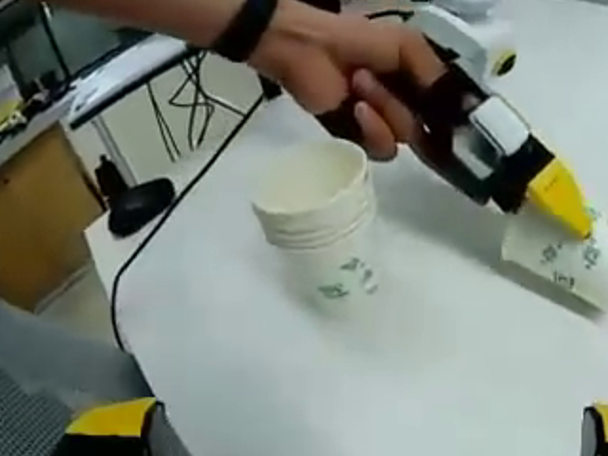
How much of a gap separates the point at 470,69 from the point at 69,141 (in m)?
1.807

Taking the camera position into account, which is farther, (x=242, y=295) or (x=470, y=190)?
(x=242, y=295)

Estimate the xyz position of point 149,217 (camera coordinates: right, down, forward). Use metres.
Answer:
(-0.190, -0.011, 0.462)

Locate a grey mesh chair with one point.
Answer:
(8, 375)

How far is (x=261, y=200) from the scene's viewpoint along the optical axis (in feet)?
0.785

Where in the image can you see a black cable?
[158, 225]

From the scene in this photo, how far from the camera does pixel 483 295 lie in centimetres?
25.9

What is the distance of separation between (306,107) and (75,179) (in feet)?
5.725

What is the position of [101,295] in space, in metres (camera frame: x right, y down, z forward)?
(-0.913, 0.302, 1.611)

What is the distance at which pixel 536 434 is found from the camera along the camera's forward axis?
177mm

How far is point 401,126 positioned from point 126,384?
294 mm

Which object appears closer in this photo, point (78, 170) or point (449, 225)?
point (449, 225)

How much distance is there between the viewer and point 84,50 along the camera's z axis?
4704 mm

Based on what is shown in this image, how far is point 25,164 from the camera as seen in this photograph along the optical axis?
1.433 meters

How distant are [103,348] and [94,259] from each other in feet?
0.569

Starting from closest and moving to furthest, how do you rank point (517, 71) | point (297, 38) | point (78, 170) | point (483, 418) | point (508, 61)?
1. point (483, 418)
2. point (297, 38)
3. point (508, 61)
4. point (517, 71)
5. point (78, 170)

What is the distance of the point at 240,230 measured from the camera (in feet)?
1.305

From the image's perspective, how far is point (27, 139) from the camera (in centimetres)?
139.0

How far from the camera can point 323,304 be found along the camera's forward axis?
28.3 cm
